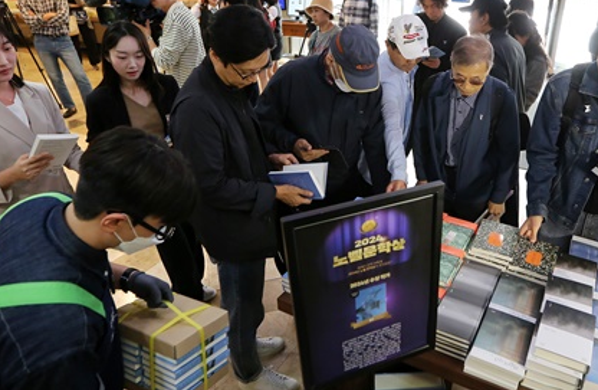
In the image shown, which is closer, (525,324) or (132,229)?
(132,229)

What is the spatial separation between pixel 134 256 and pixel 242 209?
2.00 metres

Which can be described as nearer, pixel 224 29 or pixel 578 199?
pixel 224 29

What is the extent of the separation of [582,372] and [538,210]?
2.69ft

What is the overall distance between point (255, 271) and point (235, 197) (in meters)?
0.42

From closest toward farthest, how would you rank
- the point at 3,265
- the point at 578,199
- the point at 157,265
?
1. the point at 3,265
2. the point at 578,199
3. the point at 157,265

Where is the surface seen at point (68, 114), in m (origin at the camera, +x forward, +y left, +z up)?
(6.12, 2.87, 1.01)

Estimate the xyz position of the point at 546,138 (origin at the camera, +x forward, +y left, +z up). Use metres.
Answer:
(1.90, -1.08, 0.24)

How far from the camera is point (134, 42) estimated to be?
85.6 inches

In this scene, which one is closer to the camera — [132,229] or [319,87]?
[132,229]

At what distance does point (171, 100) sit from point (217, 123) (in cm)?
99

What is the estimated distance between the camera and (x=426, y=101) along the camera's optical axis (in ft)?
7.37

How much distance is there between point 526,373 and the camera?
1250 millimetres

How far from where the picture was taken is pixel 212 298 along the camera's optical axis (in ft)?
9.34

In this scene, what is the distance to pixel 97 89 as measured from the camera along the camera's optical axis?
2.22 meters

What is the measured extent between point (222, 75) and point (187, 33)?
7.50 feet

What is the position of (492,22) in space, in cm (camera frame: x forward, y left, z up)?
(317, -139, 124)

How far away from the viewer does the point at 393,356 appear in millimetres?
1271

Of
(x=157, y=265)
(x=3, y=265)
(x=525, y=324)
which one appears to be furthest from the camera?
(x=157, y=265)

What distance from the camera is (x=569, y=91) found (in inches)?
70.9

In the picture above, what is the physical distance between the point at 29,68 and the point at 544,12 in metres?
9.59

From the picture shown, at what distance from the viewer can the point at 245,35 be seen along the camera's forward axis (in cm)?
144

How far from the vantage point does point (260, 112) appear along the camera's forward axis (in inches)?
85.5
